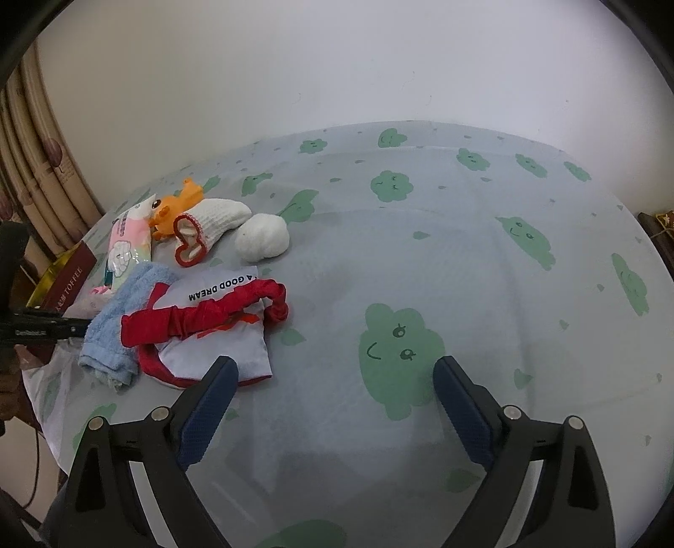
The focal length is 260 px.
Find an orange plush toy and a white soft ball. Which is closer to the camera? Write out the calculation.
Orange plush toy: at (167, 208), depth ≈ 23.5 cm
White soft ball: at (263, 236), depth ≈ 17.7 cm
Comparison: 17.7 < 23.5
Answer: white soft ball
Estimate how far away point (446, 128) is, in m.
0.32
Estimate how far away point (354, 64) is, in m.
0.30
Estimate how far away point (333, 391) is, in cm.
11.8
